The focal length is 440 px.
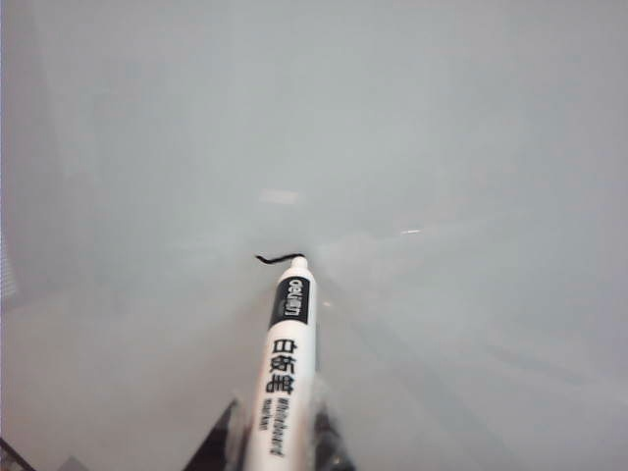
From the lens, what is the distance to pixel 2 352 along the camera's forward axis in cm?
40.0
